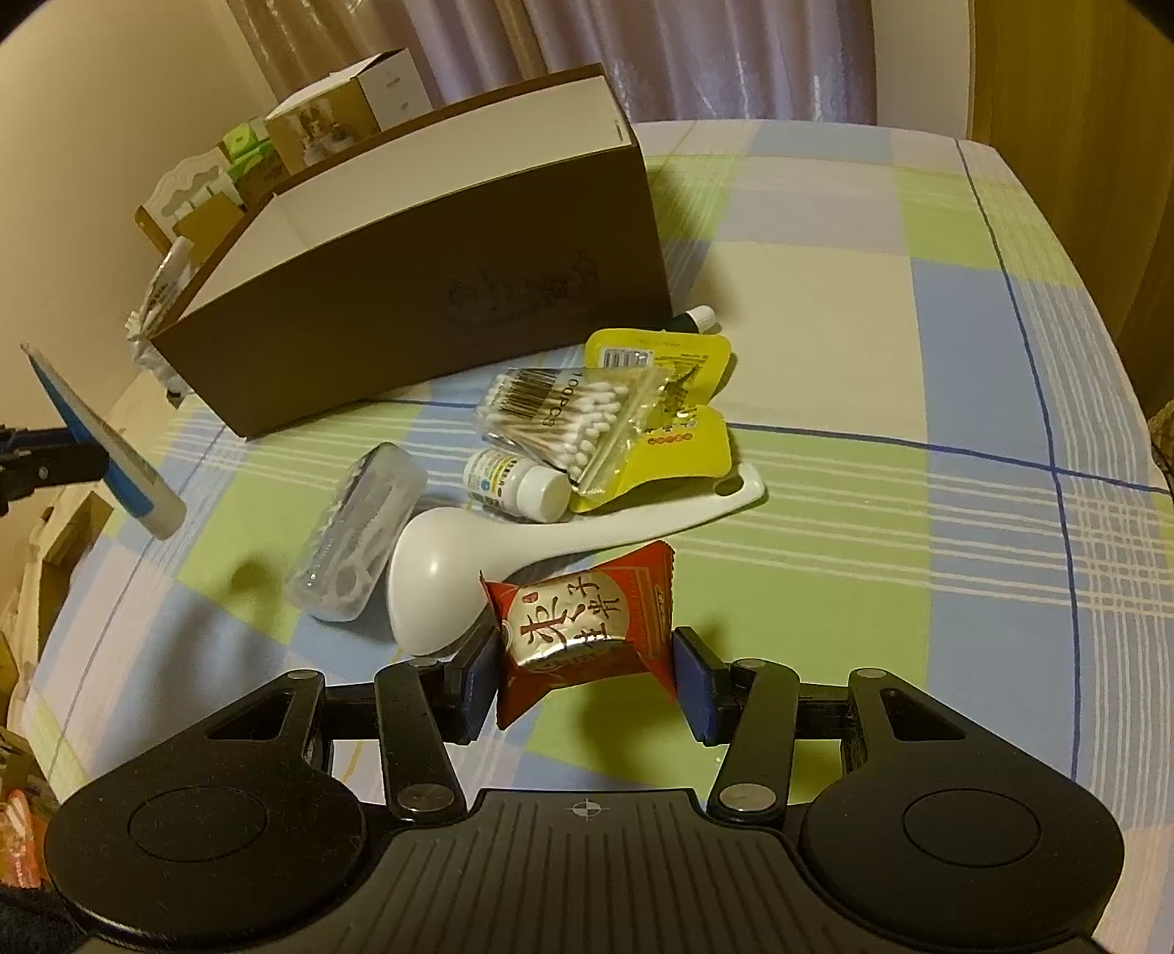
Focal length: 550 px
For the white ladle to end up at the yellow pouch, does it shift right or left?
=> right
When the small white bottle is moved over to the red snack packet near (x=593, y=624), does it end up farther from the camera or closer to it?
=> closer
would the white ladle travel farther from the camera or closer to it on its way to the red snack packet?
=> closer
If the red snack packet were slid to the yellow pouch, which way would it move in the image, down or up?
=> up
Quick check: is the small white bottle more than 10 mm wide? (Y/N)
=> Y
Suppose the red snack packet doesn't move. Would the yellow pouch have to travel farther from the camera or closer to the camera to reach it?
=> closer
